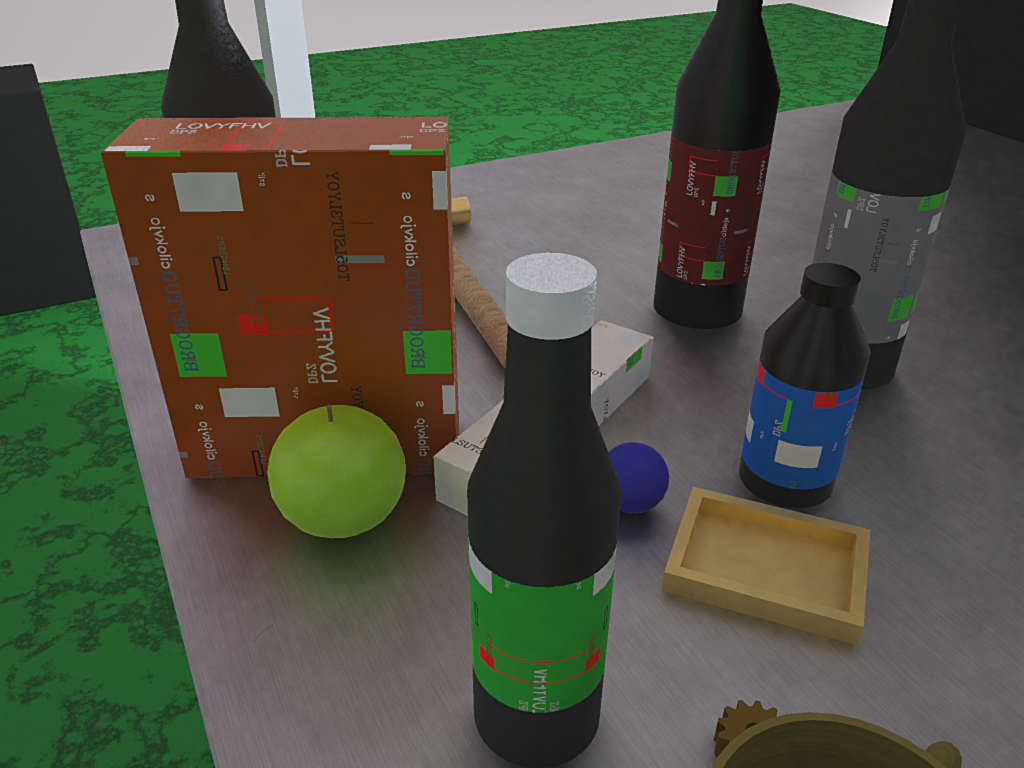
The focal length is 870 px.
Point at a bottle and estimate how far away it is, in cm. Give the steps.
Position in the image: (806, 392)
Opposite edges: (775, 503), (838, 264)
Apparent span = √((838 − 775)² + (503 − 264)²) = 247 px
True span ≈ 15.0 cm
Distance = focal length × true span ÷ apparent span = 870 × 15.0 ÷ 247 = 52.8 cm
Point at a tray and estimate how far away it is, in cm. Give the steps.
Position in the image: (771, 564)
Opposite edges: (677, 535), (865, 588)
Apparent span = √((865 − 677)² + (588 − 535)²) = 195 px
True span ≈ 10.2 cm
Distance = focal length × true span ÷ apparent span = 870 × 10.2 ÷ 195 = 45.5 cm
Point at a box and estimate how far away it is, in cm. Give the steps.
Position in the image: (292, 277)
Opposite edges: (139, 301), (454, 290)
Apparent span = √((454 − 139)² + (301 − 290)²) = 315 px
True span ≈ 17.5 cm
Distance = focal length × true span ÷ apparent span = 870 × 17.5 ÷ 315 = 48.3 cm
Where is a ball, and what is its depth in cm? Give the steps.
Position in the image: (639, 476)
Opposite edges: (634, 442), (648, 509)
Apparent span = √((648 − 634)² + (509 − 442)²) = 68 px
True span ≈ 4.0 cm
Distance = focal length × true span ÷ apparent span = 870 × 4.0 ÷ 68 = 51.2 cm
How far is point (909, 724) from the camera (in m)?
0.410
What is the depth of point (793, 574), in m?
0.485
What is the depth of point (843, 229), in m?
0.594
